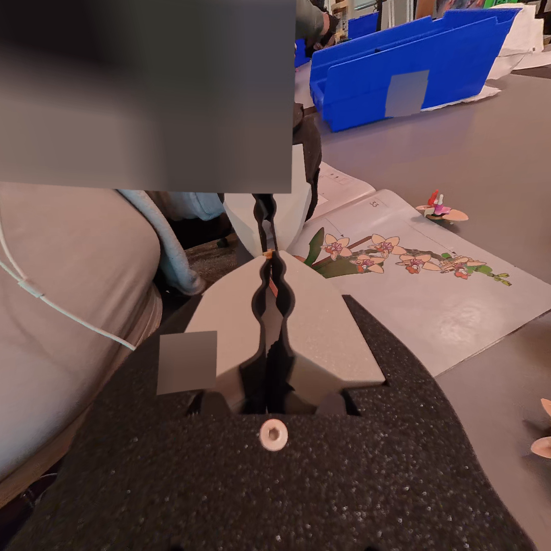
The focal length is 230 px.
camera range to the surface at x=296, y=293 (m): 0.095
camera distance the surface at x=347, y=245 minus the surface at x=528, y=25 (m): -0.267
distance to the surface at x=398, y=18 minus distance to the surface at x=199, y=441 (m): 0.853
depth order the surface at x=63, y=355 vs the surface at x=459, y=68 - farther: surface at x=459, y=68
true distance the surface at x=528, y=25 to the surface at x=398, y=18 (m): 0.607
